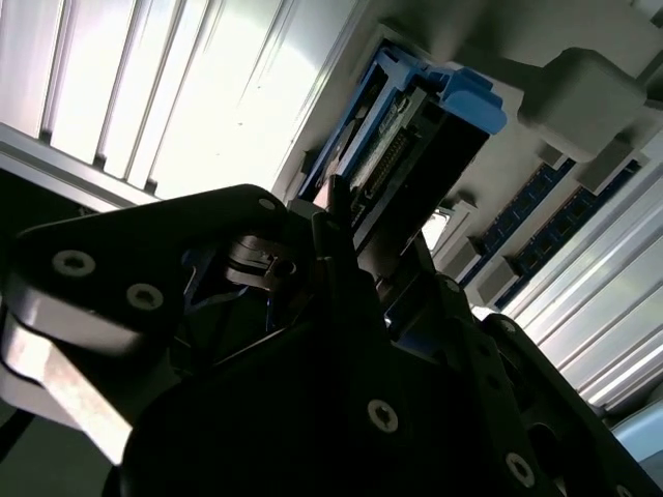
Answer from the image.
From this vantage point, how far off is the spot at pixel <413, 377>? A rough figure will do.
~85 mm
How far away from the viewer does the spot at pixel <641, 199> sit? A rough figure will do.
~302 mm
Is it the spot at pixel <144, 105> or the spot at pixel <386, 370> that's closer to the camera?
the spot at pixel <386, 370>
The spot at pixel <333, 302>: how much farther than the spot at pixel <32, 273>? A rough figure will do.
~23 mm
